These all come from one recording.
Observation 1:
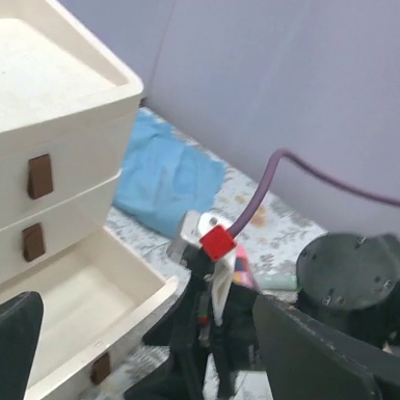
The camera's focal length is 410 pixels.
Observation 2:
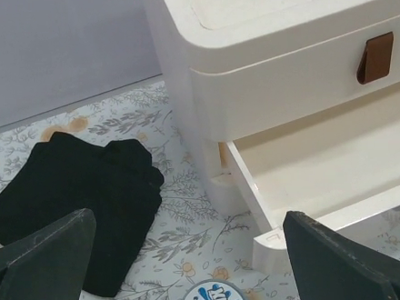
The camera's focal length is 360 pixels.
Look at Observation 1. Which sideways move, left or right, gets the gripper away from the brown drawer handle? Right
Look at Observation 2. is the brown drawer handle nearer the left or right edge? Right
